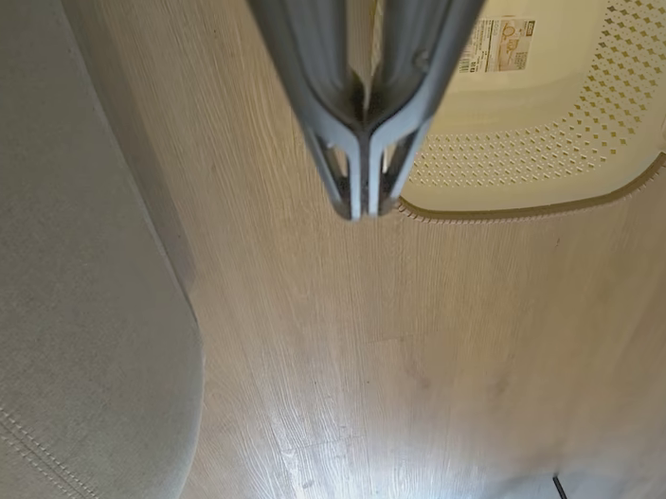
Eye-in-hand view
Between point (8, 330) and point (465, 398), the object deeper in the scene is point (465, 398).
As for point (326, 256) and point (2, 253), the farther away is point (326, 256).
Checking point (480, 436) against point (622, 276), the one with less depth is point (622, 276).
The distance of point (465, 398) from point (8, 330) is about 85.2 cm.
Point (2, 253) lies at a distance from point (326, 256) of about 43.4 cm.
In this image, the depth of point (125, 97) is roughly 48.9 cm.
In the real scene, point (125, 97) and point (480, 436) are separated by 96.5 cm, point to point.
